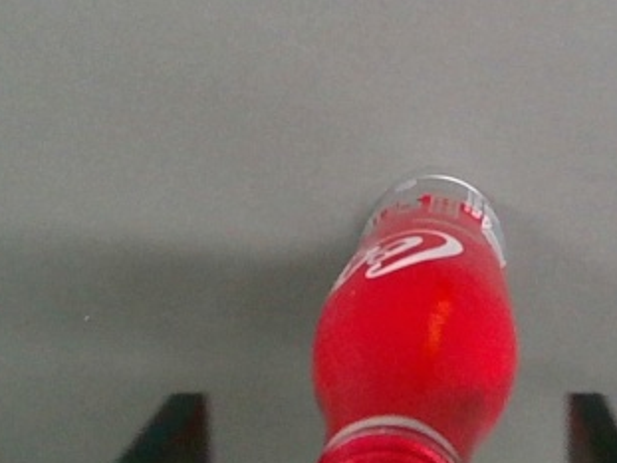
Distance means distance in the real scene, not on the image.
Q: how far apart the spot at pixel <125, 440> and the spot at pixel <260, 442>
A: Roughly 2.3 inches.
Q: I need the actual distance from the upright coke bottle at <411, 366> to the spot at pixel <74, 340>, not the on-screen one.
A: About 8.6 inches apart.
